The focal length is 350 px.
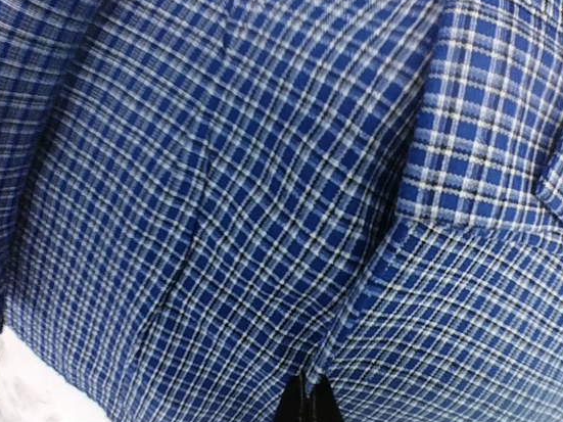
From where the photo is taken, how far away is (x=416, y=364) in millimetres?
91

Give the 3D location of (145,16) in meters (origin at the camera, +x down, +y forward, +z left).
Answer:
(-0.059, 0.090, 0.043)

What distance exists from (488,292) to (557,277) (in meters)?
0.024

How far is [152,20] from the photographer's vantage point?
90mm

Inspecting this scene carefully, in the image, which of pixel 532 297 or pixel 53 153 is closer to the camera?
pixel 532 297

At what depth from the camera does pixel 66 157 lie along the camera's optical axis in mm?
105

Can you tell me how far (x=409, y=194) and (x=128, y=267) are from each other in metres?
0.090

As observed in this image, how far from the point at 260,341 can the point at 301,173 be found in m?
0.056

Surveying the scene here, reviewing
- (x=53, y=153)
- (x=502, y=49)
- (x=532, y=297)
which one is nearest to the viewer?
(x=502, y=49)

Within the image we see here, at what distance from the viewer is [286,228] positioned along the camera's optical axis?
0.088 metres

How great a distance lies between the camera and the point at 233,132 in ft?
0.304

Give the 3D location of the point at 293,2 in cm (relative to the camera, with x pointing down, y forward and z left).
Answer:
(-5.5, 8.0, -0.2)

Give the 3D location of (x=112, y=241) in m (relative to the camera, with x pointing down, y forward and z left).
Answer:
(0.010, 0.107, 0.057)

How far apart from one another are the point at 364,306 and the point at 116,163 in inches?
3.37

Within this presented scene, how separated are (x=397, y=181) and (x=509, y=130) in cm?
2.9

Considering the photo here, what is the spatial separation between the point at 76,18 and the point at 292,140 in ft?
0.239

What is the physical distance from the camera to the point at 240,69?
0.089 metres

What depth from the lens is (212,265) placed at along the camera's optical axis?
103mm

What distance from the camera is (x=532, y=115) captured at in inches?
2.47

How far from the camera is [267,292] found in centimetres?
9.7

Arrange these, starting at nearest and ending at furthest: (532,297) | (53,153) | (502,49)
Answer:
(502,49)
(532,297)
(53,153)

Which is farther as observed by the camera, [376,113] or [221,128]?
[221,128]
